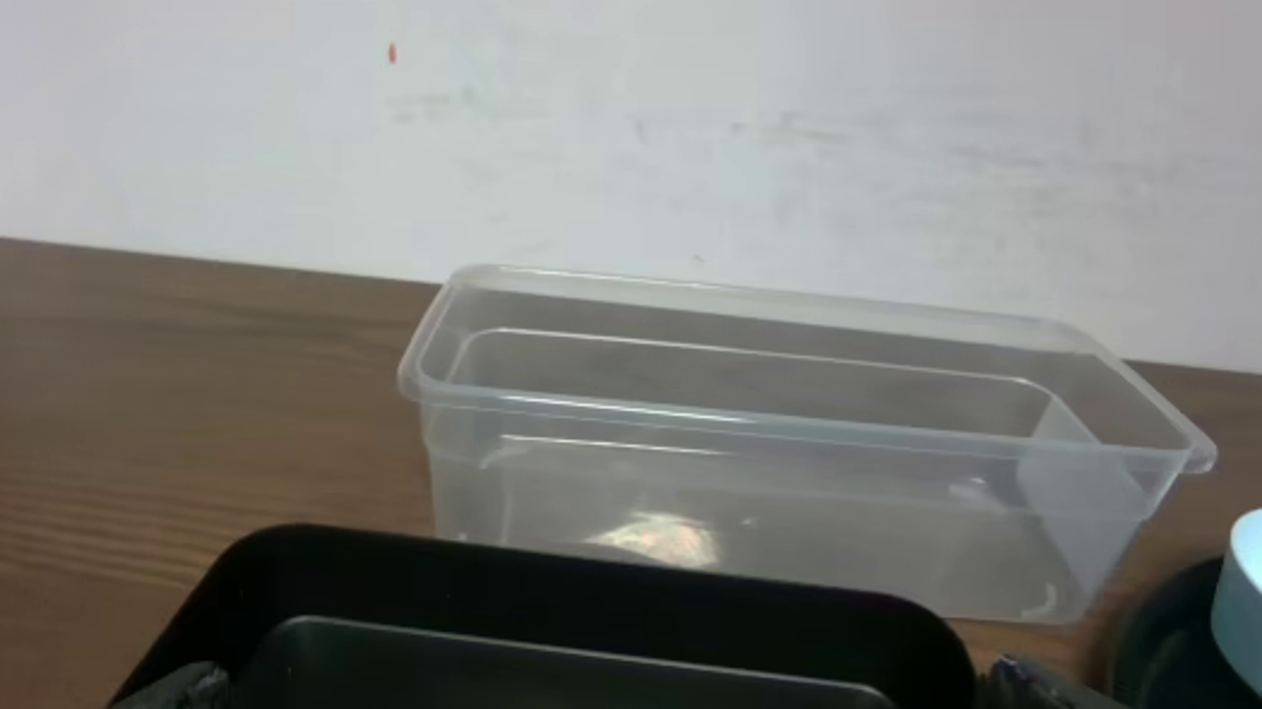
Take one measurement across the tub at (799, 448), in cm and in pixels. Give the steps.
Real span ~ 28.8 cm
Edge pixels: (422, 406), (1172, 487)
Apparent span = sqrt((1172 - 422)**2 + (487 - 406)**2) = 754 px
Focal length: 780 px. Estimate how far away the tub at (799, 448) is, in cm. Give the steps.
Depth = focal length * real span / apparent span = 780 * 28.8 / 754 = 29.8 cm
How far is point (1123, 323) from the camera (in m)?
0.594
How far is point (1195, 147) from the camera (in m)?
0.528
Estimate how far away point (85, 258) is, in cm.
61.2
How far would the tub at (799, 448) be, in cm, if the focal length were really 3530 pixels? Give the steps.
Depth = focal length * real span / apparent span = 3530 * 28.8 / 754 = 134.8 cm
